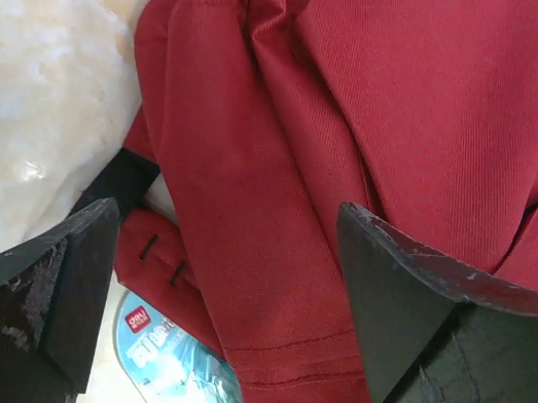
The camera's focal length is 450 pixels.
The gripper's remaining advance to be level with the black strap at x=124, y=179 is 62 mm.
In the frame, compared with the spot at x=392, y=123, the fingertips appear lower.
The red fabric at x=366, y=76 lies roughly 101 mm from the fingertips.
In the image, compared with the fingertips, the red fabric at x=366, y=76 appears higher.
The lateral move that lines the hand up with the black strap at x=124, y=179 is 53 mm left.
